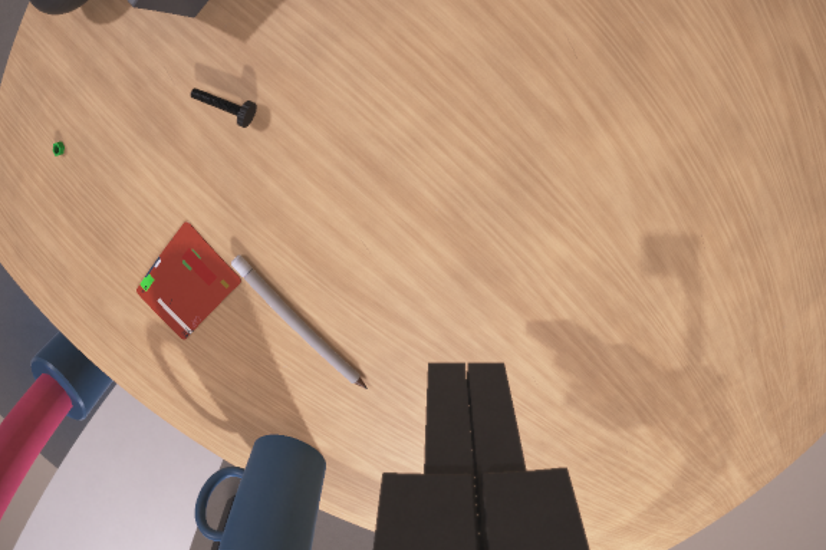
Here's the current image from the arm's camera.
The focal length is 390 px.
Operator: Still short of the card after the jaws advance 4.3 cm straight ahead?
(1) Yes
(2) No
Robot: (1) Yes
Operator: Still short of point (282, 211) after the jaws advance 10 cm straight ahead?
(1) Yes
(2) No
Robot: (2) No
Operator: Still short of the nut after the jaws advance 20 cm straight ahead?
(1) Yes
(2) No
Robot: (2) No
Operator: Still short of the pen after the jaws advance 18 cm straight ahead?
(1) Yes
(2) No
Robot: (2) No
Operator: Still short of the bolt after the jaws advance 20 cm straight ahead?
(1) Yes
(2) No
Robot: (2) No
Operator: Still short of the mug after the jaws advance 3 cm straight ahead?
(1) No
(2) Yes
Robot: (1) No
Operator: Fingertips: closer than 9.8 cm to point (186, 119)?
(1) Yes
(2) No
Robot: (2) No
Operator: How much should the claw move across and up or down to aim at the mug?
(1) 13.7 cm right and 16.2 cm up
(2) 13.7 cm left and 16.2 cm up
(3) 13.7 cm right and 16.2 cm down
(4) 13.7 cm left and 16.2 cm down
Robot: (4) 13.7 cm left and 16.2 cm down
